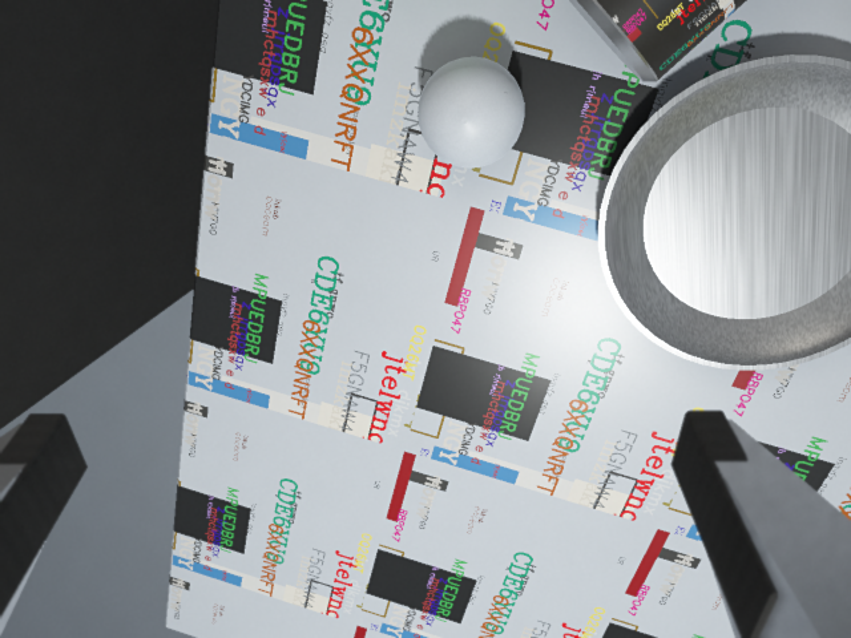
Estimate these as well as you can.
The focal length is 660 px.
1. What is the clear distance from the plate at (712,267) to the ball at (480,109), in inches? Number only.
2.0
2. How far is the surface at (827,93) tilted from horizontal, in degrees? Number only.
28
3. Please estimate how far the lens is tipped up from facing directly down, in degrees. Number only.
26
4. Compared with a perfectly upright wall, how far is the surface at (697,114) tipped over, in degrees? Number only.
62
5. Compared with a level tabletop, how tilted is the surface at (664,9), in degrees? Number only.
22
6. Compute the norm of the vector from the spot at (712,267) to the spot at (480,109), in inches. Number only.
6.2
